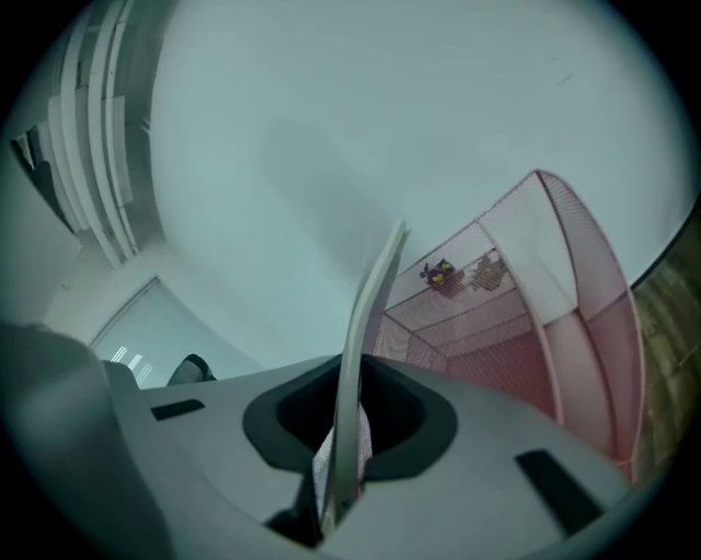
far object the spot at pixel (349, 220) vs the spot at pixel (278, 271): The spot at pixel (278, 271).
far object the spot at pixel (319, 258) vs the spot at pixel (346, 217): The spot at pixel (319, 258).
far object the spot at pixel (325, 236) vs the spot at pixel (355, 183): The spot at pixel (325, 236).
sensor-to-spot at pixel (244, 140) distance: 33.8 cm.
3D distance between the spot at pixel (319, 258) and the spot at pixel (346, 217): 16.8 cm.
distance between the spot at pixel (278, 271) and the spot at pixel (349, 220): 36.2 cm.
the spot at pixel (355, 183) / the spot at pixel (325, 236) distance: 17.4 cm.
